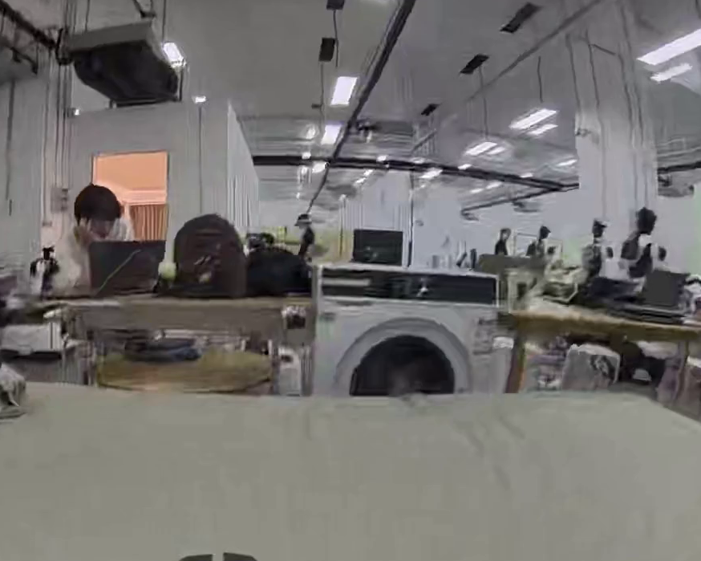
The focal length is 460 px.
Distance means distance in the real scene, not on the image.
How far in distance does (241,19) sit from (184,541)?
319.14 inches

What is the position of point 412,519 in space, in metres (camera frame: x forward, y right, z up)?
(0.487, 0.086, -0.270)

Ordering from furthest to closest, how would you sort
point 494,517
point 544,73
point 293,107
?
point 293,107 > point 544,73 > point 494,517

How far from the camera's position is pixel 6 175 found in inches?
186.79

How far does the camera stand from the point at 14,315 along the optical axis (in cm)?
318.2

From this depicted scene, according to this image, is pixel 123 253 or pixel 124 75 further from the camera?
pixel 124 75

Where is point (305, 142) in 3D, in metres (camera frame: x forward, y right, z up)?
(8.350, -0.722, 2.569)

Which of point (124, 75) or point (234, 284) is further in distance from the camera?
point (124, 75)

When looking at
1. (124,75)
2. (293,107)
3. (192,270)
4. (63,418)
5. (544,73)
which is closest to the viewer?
(63,418)

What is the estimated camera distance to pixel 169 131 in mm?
5877

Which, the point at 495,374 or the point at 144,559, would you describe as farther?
the point at 495,374

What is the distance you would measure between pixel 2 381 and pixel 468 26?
28.816 feet

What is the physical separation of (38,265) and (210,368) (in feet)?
7.86

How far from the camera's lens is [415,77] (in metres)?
8.52

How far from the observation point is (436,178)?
8476mm

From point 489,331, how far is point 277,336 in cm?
71.7

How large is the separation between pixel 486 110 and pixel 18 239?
8.29 meters

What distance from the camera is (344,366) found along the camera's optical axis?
139.7 centimetres

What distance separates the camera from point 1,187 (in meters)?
4.77

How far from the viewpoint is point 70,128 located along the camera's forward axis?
18.096 ft

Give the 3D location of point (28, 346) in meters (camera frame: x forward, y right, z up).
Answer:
(3.003, -2.564, -0.472)

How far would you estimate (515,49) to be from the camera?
25.615ft

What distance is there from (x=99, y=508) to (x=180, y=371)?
4.225 feet
